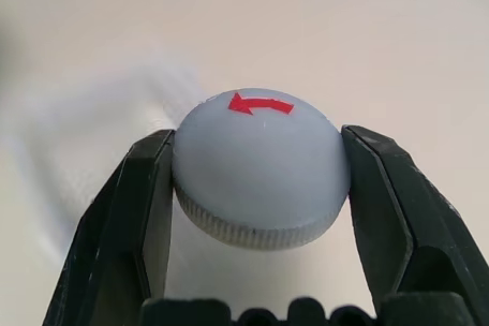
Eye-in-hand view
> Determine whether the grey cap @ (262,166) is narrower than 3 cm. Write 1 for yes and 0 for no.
0
